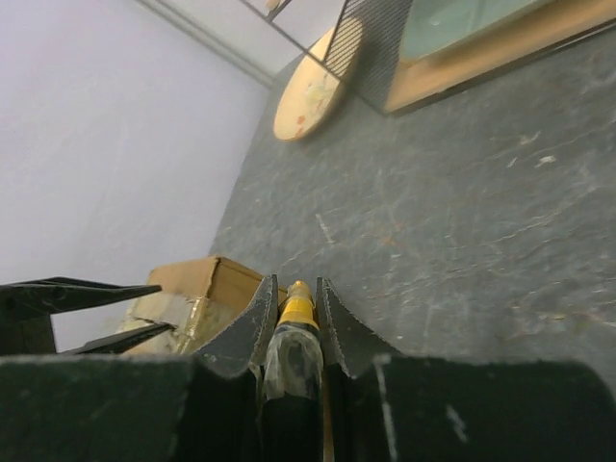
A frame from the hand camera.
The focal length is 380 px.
Looking through the camera, point [316, 431] is about 67 millimetres away.
Judging by eye, point [380, 350] is 77 millimetres from the camera.
Point [276, 247] appears at a camera distance of 501 millimetres.
The camera depth at point [249, 328] is 93 millimetres.
Of point [349, 308] and point [74, 189], nearest the camera position is point [349, 308].
From the viewpoint of this photo, point [92, 211] is 692 millimetres away.
